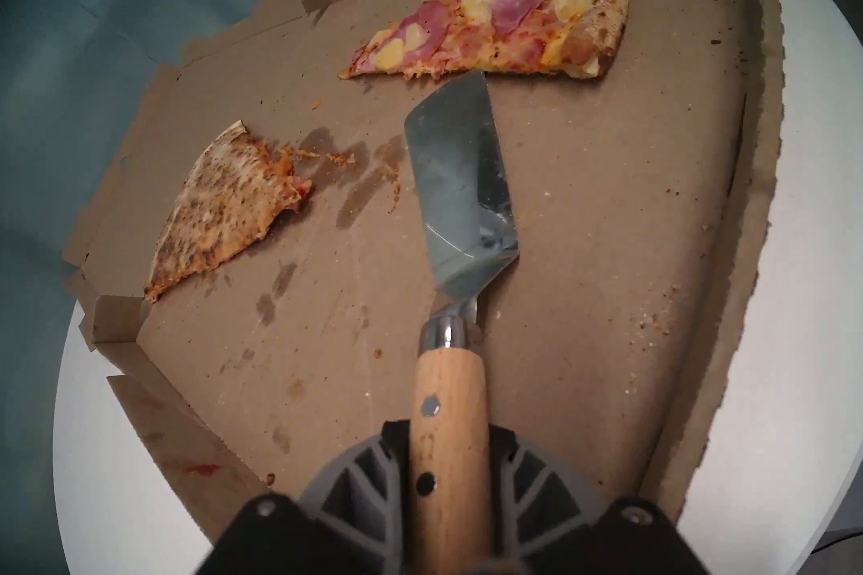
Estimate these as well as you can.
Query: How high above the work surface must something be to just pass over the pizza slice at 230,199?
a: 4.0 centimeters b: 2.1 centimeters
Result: b
